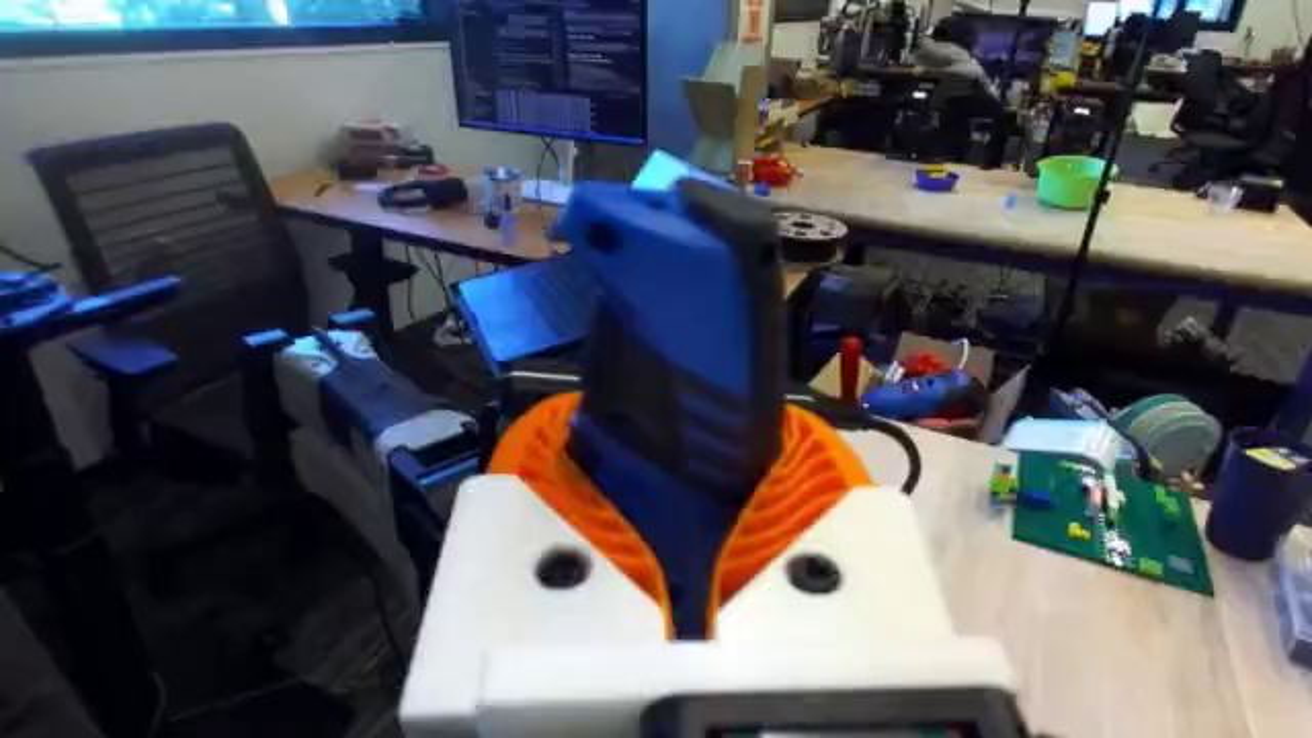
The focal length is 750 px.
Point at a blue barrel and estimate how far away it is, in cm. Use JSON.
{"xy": [1263, 493], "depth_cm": 65.6}
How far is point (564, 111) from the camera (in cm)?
191.9
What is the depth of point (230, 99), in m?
2.10
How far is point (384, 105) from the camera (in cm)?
257.8
